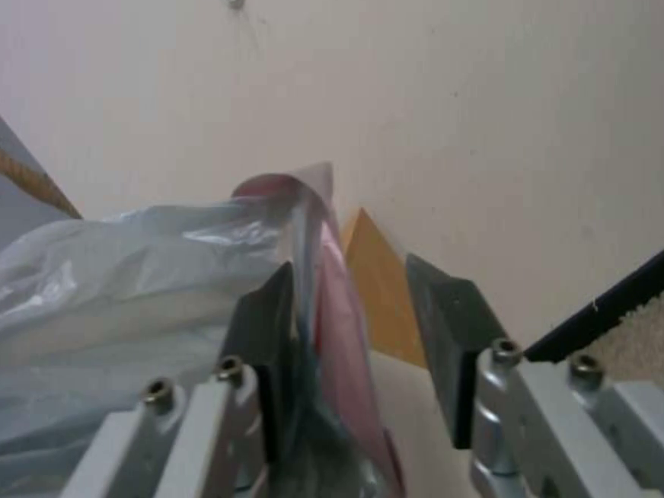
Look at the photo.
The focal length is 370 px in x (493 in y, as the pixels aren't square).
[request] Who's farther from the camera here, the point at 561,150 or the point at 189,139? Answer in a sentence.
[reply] The point at 189,139 is farther.
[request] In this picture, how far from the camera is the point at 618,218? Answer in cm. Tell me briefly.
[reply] 65.2 centimetres from the camera.
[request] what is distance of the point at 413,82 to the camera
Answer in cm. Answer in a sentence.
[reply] Its depth is about 64.5 centimetres.
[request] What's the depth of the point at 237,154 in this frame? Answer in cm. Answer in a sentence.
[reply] I'd estimate 75.4 centimetres.
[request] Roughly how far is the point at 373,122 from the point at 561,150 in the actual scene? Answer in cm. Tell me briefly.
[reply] Just about 31.8 centimetres.
